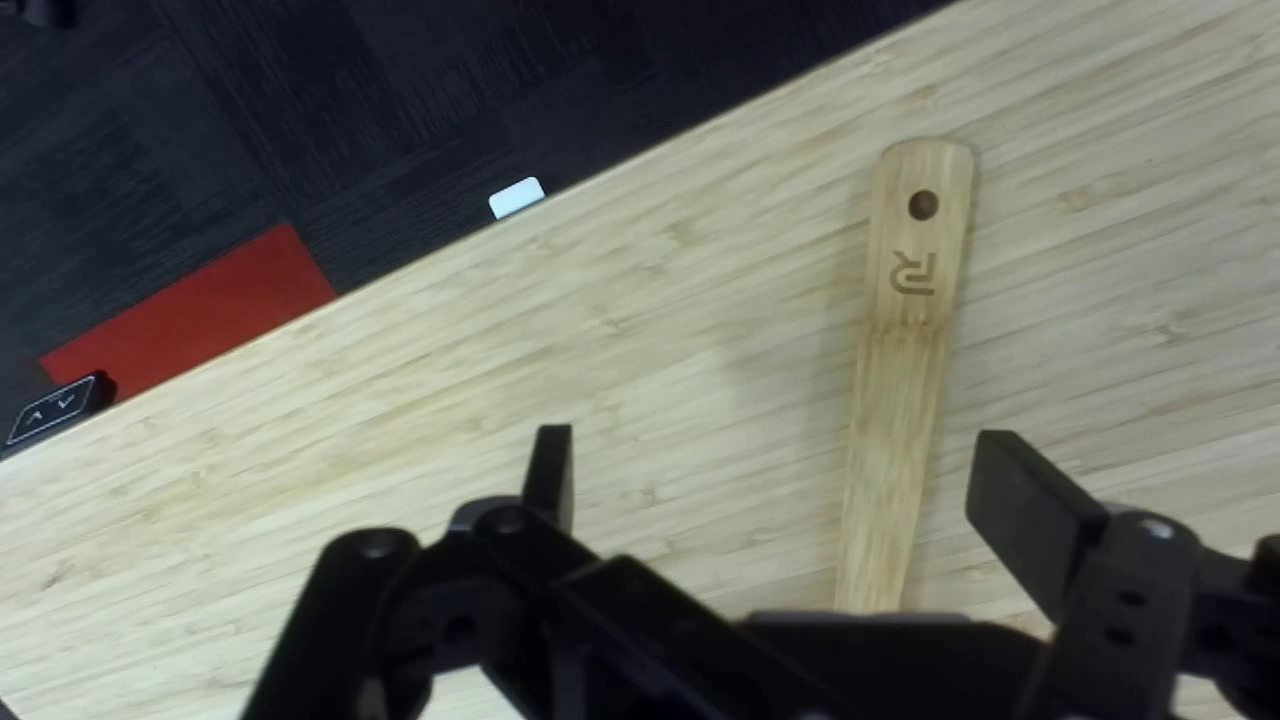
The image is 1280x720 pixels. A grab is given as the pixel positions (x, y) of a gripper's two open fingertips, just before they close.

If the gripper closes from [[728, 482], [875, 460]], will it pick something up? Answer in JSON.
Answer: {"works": false, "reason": "finger_hits_object"}

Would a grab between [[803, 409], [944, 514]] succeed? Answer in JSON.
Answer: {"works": true}

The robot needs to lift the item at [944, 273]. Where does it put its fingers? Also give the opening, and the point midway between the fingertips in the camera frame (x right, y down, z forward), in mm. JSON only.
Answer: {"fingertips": [[813, 381], [961, 389]], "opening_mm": 44, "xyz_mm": [76, 7, 227]}

